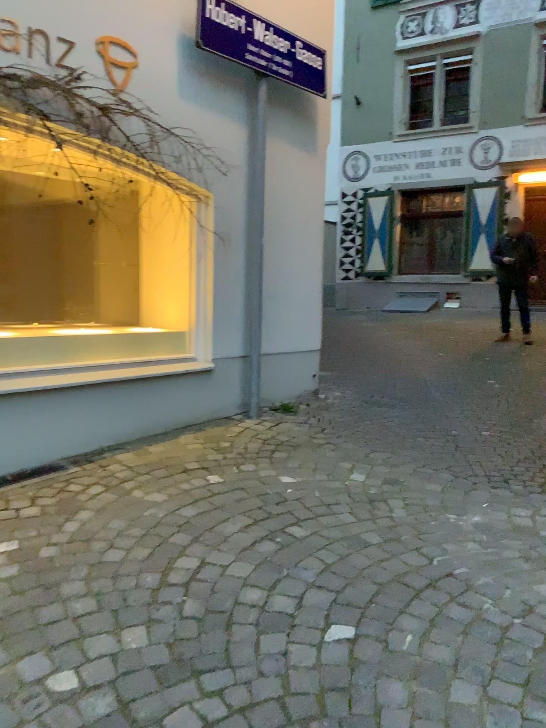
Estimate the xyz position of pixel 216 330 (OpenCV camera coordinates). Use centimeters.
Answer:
(-39, -18, 425)

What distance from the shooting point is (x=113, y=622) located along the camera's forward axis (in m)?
1.94

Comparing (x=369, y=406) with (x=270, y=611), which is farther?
(x=369, y=406)

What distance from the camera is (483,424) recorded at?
14.5 ft

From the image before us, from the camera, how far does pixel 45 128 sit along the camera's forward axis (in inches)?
122

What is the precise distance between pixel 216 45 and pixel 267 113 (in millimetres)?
716

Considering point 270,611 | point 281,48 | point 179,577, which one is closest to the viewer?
point 270,611

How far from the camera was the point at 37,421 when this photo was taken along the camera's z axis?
3230mm

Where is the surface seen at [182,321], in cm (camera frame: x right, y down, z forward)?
(-65, -25, 437)

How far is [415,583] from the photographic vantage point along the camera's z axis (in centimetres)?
222

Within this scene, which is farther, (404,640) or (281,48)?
(281,48)

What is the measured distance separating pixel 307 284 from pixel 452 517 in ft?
8.55

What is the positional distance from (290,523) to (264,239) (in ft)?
7.90

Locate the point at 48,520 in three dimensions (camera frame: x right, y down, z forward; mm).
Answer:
(-952, 700, 2570)

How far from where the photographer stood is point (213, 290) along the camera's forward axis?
13.8ft

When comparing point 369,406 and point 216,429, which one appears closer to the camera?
point 216,429

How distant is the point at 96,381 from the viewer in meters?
3.50

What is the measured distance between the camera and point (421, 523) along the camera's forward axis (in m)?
2.75

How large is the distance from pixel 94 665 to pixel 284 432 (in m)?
2.35

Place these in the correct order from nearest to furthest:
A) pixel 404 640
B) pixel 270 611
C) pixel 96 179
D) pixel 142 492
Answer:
1. pixel 404 640
2. pixel 270 611
3. pixel 142 492
4. pixel 96 179

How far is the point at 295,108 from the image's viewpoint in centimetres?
467

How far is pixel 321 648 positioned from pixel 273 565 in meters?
0.50

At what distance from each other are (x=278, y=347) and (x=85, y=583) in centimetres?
282
